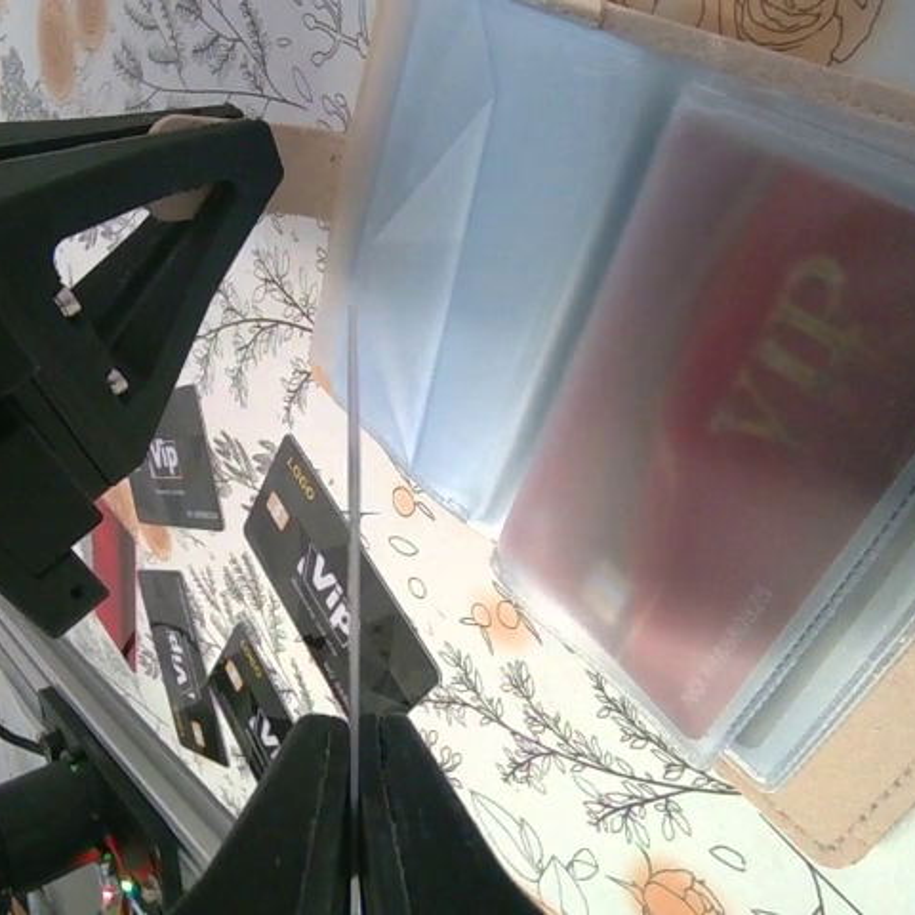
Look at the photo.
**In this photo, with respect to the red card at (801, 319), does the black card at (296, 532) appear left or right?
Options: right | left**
left

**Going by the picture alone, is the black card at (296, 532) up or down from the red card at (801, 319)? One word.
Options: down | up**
down

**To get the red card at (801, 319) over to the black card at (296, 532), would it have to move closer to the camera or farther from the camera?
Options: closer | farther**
farther

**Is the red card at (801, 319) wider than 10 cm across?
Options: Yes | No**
No

